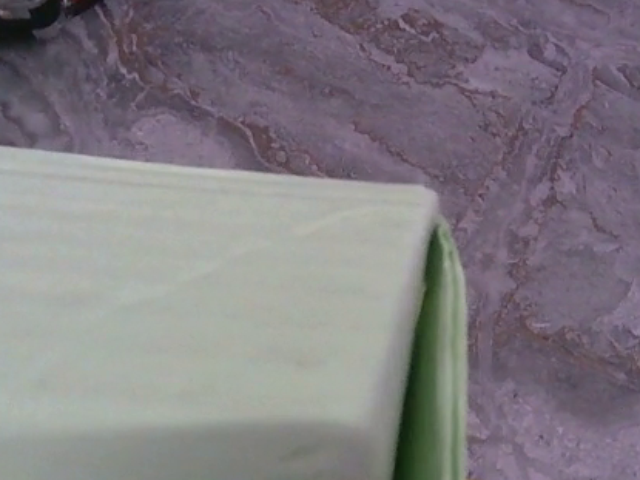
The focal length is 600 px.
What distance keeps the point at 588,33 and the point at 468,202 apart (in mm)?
138

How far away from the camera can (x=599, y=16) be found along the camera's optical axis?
0.354 metres

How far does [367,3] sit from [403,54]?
0.037m

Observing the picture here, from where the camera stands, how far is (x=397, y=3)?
344mm

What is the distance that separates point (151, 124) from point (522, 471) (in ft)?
0.802

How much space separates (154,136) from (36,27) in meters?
0.073

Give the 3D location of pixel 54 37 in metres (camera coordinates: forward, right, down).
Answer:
(0.321, -0.134, -0.102)

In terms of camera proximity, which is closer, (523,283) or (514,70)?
(523,283)

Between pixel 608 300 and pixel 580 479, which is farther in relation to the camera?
pixel 608 300

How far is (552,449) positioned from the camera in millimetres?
270

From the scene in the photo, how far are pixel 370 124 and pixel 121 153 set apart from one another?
12.6cm

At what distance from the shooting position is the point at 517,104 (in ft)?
1.080

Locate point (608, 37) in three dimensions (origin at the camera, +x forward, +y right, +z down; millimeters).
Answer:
(349, 171, -120)

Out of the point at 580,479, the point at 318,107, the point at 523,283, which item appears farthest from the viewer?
the point at 318,107

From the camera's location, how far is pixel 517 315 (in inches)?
11.42

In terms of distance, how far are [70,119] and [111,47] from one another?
4.5cm

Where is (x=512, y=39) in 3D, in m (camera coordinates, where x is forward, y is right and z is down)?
(0.343, 0.111, -0.115)

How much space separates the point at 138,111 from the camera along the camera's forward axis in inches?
12.24

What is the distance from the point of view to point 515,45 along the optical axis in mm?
342

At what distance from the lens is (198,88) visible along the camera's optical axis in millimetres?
318

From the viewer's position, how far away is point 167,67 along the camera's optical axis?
1.051ft

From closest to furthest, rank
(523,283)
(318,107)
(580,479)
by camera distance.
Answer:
(580,479)
(523,283)
(318,107)

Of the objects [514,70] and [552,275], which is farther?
[514,70]
